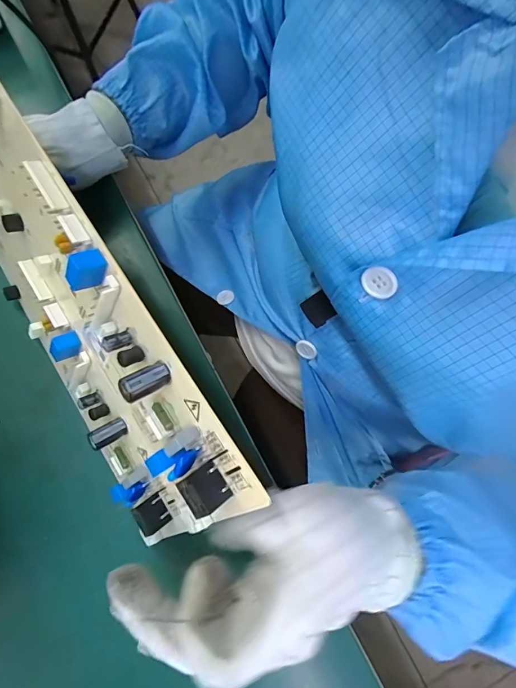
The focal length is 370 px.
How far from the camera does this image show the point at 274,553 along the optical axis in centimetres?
18.0

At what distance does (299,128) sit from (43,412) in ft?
0.918

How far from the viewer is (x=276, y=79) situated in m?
0.222

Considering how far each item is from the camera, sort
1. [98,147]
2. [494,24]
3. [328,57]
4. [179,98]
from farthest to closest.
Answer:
[179,98]
[98,147]
[328,57]
[494,24]

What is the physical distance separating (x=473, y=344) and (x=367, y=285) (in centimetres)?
6.1

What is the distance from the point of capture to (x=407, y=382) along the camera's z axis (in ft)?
0.745

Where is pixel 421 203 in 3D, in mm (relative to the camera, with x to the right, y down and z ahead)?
(85, -74, 199)

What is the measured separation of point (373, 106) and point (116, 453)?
10.00 inches

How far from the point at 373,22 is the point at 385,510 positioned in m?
0.245

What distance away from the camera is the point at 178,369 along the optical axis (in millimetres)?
172

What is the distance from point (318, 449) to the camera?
407 millimetres

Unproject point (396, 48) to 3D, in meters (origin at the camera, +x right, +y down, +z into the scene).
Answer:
(0.067, -0.143, 0.179)

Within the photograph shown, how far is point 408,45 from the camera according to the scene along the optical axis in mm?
177

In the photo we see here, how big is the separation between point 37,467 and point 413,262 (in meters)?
0.299

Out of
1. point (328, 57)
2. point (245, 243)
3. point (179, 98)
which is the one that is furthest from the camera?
point (245, 243)

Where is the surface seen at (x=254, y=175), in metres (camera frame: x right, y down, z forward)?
(-0.006, -0.208, 0.452)

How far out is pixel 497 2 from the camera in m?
0.146

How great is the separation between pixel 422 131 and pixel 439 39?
0.038 m

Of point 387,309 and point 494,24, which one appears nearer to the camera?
point 494,24

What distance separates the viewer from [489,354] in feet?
0.607

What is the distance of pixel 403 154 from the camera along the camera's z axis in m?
0.195

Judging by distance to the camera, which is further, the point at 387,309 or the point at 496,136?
the point at 387,309

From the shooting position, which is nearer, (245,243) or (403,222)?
(403,222)
